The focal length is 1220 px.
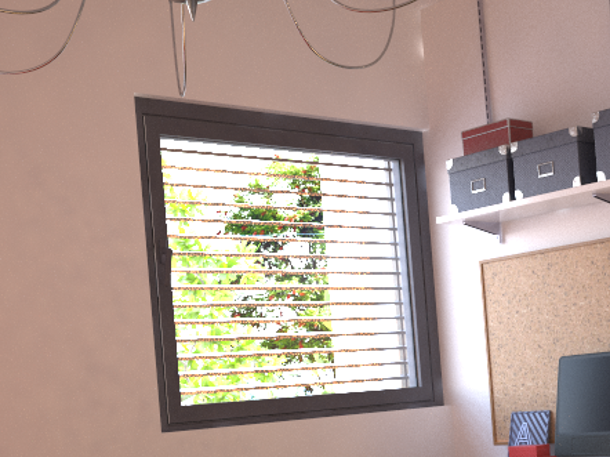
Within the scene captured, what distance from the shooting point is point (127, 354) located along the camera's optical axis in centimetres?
459

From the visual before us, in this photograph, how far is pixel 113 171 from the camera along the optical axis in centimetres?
468

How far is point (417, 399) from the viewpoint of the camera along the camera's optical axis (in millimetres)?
5551

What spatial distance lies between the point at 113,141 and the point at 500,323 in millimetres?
1835

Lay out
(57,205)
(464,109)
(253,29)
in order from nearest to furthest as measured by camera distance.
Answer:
(57,205)
(253,29)
(464,109)

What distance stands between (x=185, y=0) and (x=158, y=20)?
252cm

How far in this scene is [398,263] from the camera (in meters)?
5.63

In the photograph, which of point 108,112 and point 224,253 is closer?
point 108,112

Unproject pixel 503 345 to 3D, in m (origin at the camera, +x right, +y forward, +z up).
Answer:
(0.87, 5.32, -0.51)

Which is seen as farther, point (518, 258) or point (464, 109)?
point (464, 109)

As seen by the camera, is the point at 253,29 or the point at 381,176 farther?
the point at 381,176

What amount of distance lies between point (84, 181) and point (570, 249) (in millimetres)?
1967

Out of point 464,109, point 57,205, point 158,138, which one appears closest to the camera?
point 57,205

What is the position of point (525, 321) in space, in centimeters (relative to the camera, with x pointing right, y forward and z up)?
(95, 522, -39)

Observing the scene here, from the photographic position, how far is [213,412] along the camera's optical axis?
484cm

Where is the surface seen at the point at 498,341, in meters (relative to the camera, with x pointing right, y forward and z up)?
(0.85, 5.34, -0.49)

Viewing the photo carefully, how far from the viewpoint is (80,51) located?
4.68 metres

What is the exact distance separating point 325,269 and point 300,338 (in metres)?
0.34

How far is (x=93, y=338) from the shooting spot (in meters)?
4.51

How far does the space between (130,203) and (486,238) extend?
5.46 ft

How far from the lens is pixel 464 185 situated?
5.20 m

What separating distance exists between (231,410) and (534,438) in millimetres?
1305

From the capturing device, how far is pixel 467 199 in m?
5.19
